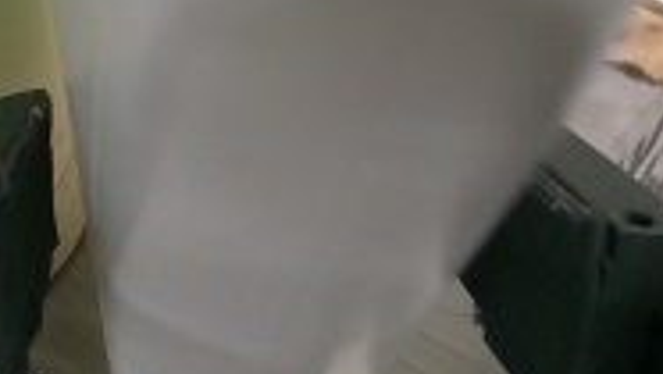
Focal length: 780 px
What distance is the spot at (629, 297) from the camera at?
=> 81 millimetres.
Going by depth from the camera, is the spot at (579, 350) the nearer one relative to the caddy at (657, 87)? True or false?
=> True.
The spot at (572, 265) vs the spot at (62, 300): is the first one farther from the camera? True or false?
=> False.
Give me the depth of the spot at (468, 329).
=> 233 millimetres.
